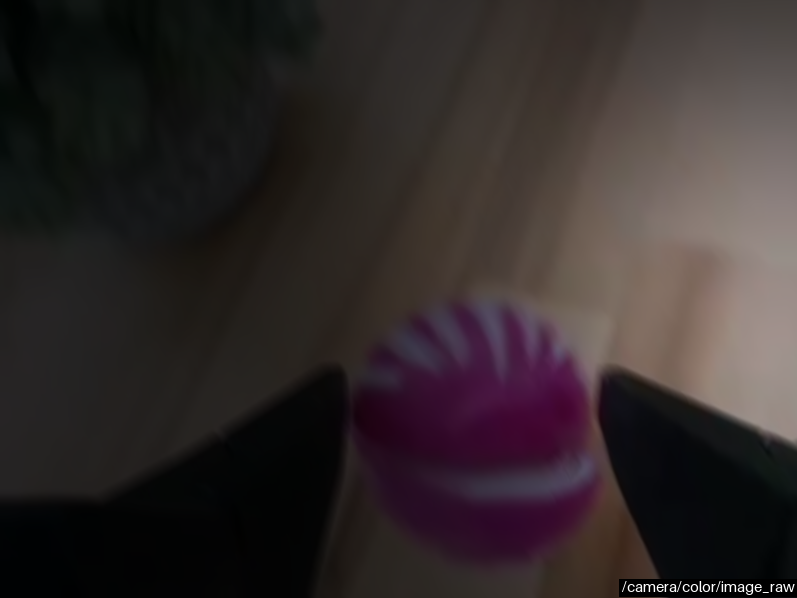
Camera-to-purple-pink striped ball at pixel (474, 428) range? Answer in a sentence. From the lens, the purple-pink striped ball at pixel (474, 428) is about 3.9 inches away.
